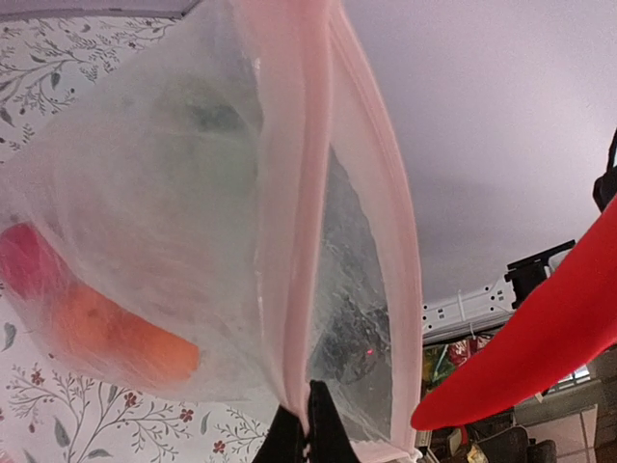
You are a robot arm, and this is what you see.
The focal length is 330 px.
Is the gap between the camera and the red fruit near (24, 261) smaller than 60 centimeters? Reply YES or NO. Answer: YES
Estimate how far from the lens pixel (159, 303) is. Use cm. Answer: That's 28.9 centimeters.
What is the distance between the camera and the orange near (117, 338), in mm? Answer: Estimated at 264 millimeters.
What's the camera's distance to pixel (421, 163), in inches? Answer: Approximately 25.6 inches.
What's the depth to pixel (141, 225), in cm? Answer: About 30.7 centimeters from the camera.
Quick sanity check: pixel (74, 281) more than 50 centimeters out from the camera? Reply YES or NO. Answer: NO
